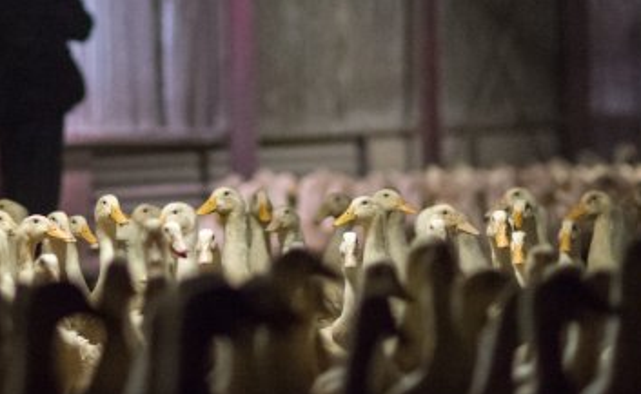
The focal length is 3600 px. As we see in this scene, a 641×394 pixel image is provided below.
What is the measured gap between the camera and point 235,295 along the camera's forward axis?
10282 millimetres

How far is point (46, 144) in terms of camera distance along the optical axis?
2257 cm

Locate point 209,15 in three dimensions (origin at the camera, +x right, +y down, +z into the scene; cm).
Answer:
(-99, -162, 3203)

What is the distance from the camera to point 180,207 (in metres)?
17.0

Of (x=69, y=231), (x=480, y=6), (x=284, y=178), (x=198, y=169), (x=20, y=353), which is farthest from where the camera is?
(x=480, y=6)

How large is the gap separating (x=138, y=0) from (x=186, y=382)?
20766 mm

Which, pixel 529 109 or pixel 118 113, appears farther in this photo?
pixel 529 109

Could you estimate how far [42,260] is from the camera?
1491cm

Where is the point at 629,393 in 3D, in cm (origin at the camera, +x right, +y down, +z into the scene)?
(95, 60, 1113)

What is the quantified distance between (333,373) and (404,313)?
1.58 m

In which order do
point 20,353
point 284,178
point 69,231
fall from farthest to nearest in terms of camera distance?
point 284,178
point 69,231
point 20,353

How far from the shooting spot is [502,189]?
25.6 meters

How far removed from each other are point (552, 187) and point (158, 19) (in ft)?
20.0

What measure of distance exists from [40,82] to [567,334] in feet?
32.8

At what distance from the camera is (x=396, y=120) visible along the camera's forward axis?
122 ft

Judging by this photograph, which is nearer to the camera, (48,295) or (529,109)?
(48,295)

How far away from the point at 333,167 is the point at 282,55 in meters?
2.10

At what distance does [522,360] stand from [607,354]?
0.96 m

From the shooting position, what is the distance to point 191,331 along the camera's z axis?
1001 cm

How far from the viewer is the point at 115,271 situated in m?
11.7

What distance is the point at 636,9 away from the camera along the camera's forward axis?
43.2 meters

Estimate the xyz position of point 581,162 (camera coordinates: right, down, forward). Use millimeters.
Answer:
(2725, -360, 37613)

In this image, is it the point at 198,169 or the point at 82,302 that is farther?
the point at 198,169
